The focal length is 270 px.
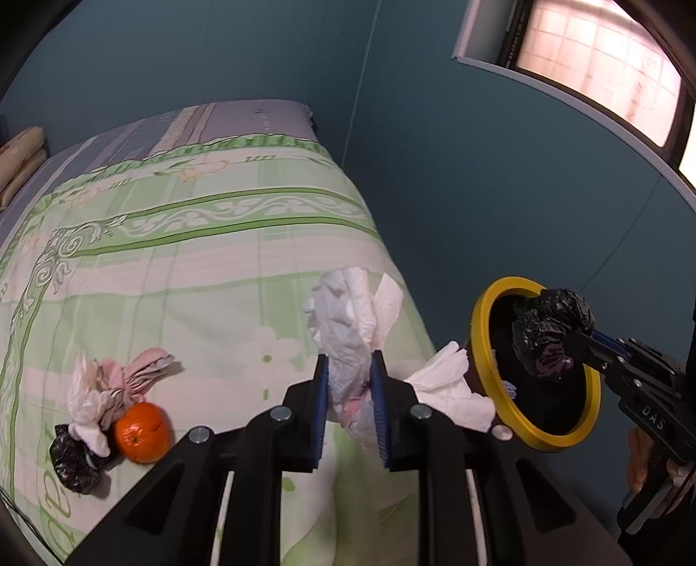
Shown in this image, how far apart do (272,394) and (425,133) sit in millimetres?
909

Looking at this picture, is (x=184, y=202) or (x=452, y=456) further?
(x=184, y=202)

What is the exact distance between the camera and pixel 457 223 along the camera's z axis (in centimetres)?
71.3

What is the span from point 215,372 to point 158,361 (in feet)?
0.205

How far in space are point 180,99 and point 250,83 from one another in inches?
15.74

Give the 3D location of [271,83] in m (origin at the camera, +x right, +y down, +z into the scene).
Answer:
(-0.409, -1.130, 1.047)

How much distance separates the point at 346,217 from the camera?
407mm

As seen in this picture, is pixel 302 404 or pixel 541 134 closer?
pixel 302 404

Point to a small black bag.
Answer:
(74,462)

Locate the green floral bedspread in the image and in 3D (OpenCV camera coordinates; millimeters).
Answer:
(195, 270), at (-197, -33, 305)

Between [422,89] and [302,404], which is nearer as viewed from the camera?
[302,404]

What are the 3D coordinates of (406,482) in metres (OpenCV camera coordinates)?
(0.052, 0.164, 0.189)

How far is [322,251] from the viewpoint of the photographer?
1.111 feet

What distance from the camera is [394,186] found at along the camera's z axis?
102.7cm

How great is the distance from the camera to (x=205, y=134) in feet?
2.223

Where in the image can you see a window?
[609,57]

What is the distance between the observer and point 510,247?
21.20 inches

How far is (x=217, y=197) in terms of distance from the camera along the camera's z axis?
388mm

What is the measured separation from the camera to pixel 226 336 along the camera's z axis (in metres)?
0.260

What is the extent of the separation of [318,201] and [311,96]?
123.3 centimetres
